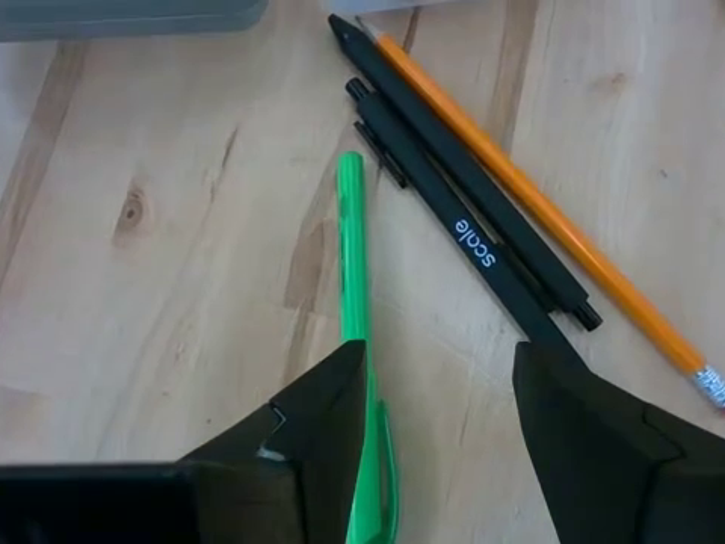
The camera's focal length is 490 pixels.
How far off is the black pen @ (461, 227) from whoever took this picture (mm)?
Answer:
approx. 165 mm
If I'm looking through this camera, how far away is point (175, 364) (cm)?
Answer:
approx. 17.1 cm
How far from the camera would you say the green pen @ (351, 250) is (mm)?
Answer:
approx. 169 mm
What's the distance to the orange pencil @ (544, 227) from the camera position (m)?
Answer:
approx. 0.168 m
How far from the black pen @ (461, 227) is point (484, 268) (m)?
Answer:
approx. 0.016 m
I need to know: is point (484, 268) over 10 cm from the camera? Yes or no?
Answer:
yes
